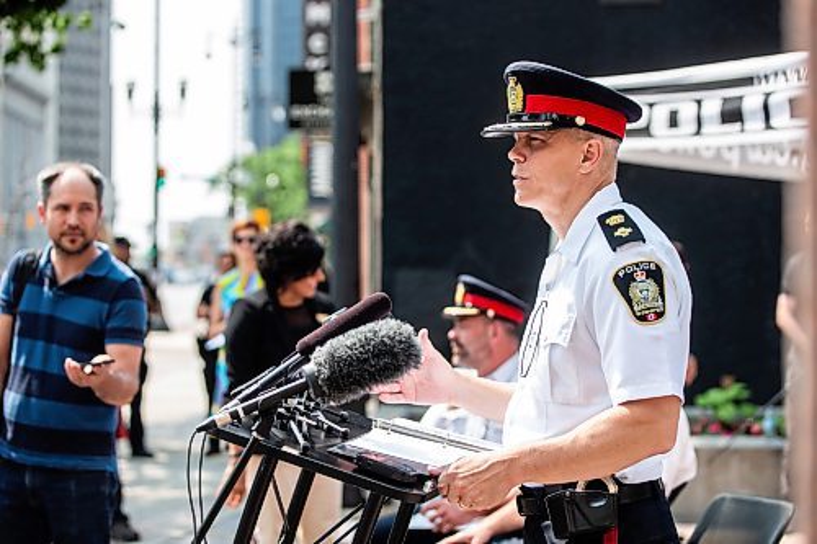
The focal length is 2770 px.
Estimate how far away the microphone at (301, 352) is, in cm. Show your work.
Edge pixels: (222, 408), (391, 303)
Physical span across the line of sight ~ 42.2 cm
Span in the image = sqrt((391 - 222)**2 + (408 - 303)**2) = 199 px
Depth = focal length * physical span / span in the image = 2770 * 42.2 / 199 = 587.4 cm
